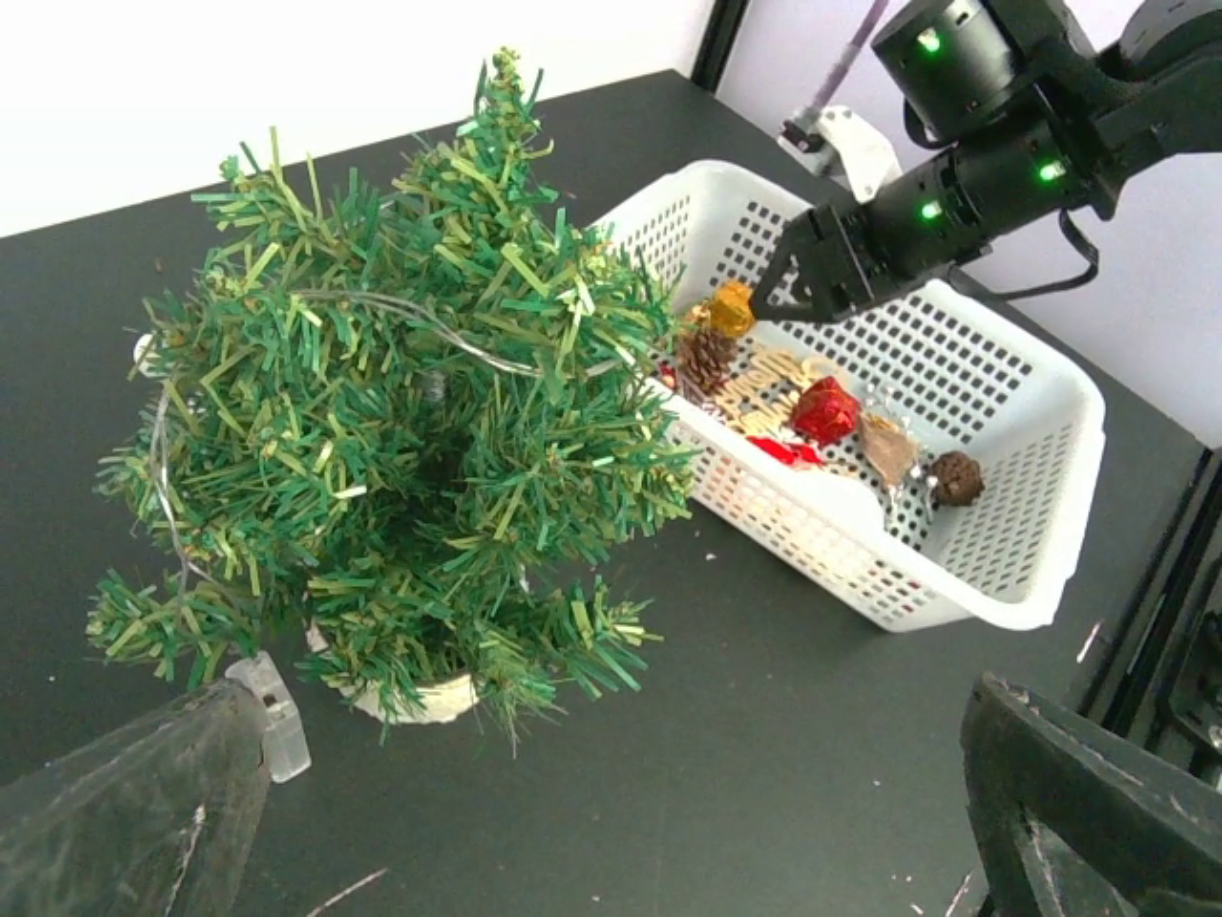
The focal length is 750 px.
Is it true that the red ornament at pixel column 825, row 411 is anywhere but the right half of the image? no
Facing the lens head-on, would the red ornament at pixel column 825, row 411 be off to your left or right? left
